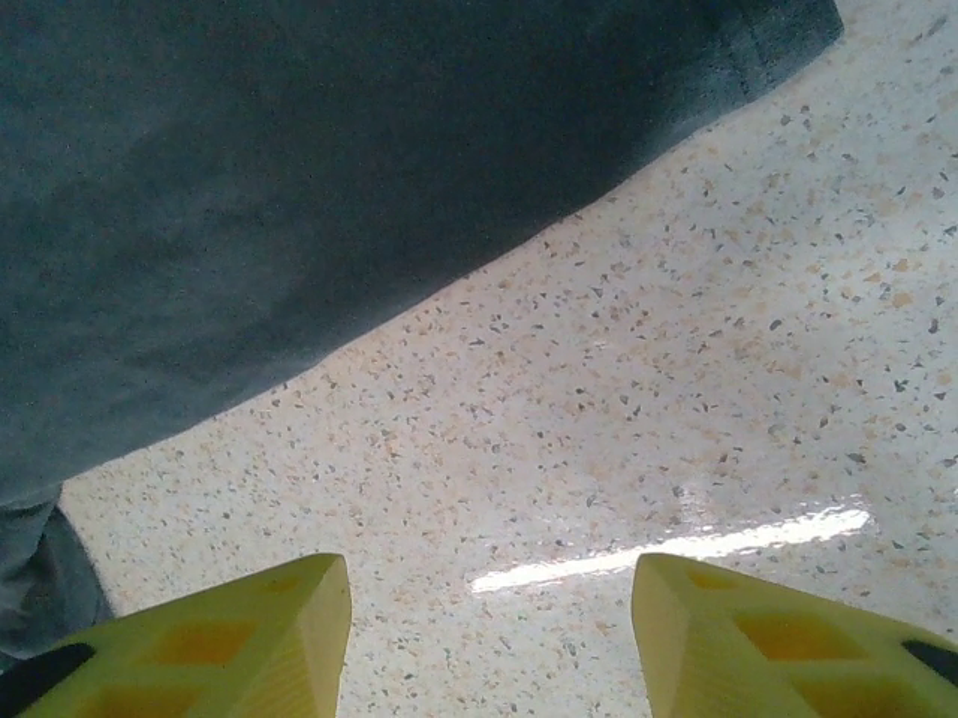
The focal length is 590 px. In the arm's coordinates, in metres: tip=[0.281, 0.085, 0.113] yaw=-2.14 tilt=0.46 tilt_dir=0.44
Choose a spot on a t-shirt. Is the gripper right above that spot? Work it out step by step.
T-shirt: at (300, 195)
Going straight down, the gripper lands at: (615, 407)
Offset right in the picture ≈ -0.107 m
Offset up in the picture ≈ 0.068 m
Picture right, in the arm's axes = (cos(yaw), sin(yaw)) = (cos(-2.14), sin(-2.14)) = (-0.539, -0.842)
Picture up, in the arm's axes = (-sin(yaw), cos(yaw)) = (0.842, -0.539)
Move = offset right * picture right + offset up * picture up = -0.107 * (-0.539, -0.842) + 0.068 * (0.842, -0.539) = (0.115, 0.053) m
New position = tip + move = (0.281, 0.085) + (0.115, 0.053) = (0.396, 0.138) m
Length of the move = sqrt(0.115^2 + 0.053^2) = 0.127 m
Lined up (within 0.02 m)? 0.127 >= 0.02, so no
